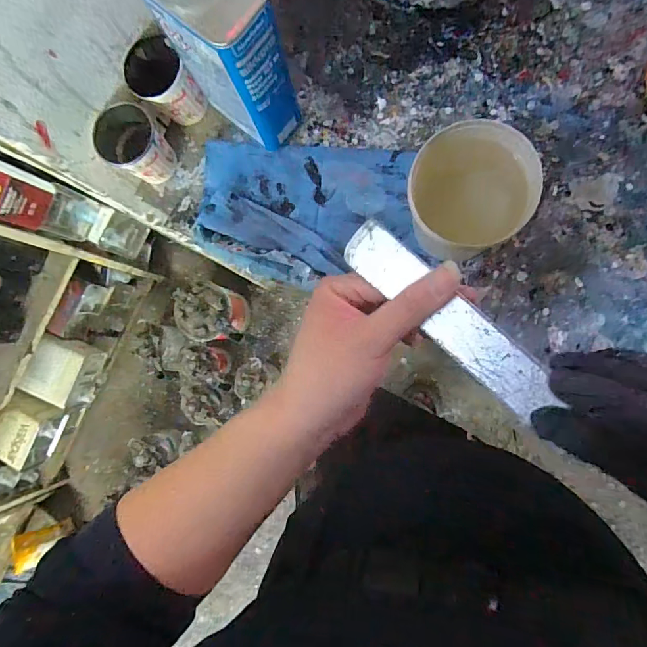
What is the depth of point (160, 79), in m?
0.491
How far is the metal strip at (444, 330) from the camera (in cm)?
26.7
